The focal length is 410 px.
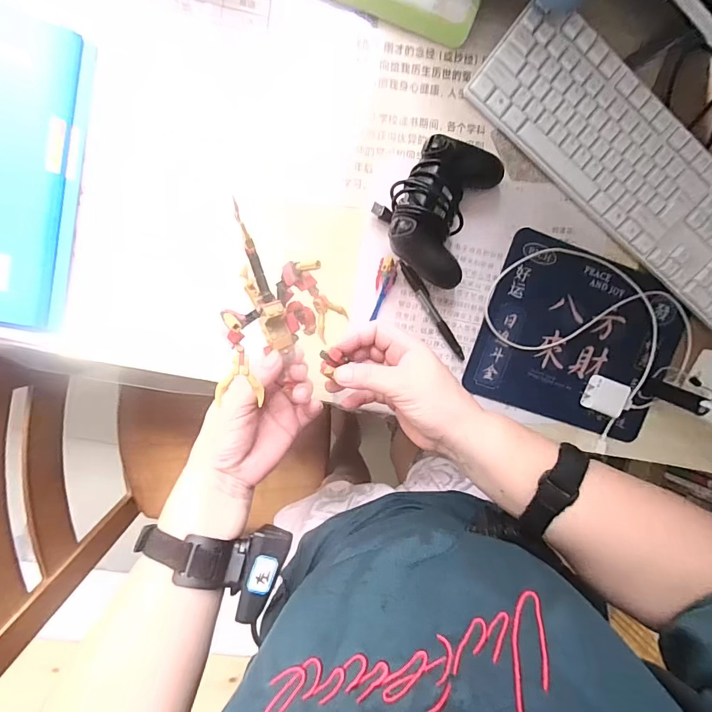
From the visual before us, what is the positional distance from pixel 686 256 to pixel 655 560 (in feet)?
1.228

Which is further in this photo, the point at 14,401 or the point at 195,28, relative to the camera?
the point at 14,401

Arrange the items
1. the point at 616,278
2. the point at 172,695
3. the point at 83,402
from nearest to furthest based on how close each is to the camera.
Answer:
the point at 172,695 < the point at 616,278 < the point at 83,402

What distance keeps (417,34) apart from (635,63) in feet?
0.869

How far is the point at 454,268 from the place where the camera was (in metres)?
0.442

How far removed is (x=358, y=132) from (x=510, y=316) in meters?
0.280

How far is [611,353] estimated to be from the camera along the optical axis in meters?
0.523

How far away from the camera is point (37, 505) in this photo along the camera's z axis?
1.935 feet

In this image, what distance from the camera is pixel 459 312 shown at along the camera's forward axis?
0.496m

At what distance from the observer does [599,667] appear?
0.645 ft

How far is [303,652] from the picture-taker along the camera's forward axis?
23.1 cm

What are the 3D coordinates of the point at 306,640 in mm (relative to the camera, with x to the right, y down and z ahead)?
(-29, 167, 238)

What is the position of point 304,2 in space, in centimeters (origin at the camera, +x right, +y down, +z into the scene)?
(-5.5, -37.6, 43.3)

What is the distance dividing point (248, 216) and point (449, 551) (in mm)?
421

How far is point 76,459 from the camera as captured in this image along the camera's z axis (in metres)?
0.744

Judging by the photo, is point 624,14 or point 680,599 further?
point 624,14

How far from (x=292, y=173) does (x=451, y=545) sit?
1.401ft

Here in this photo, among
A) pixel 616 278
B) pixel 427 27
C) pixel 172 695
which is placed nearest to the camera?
pixel 172 695

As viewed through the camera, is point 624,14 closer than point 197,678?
No

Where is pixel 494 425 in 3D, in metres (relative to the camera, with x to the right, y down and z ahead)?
(0.110, 0.055, 0.323)

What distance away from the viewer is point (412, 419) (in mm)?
327

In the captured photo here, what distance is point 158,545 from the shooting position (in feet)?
0.980

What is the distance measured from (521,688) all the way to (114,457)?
2.731 ft
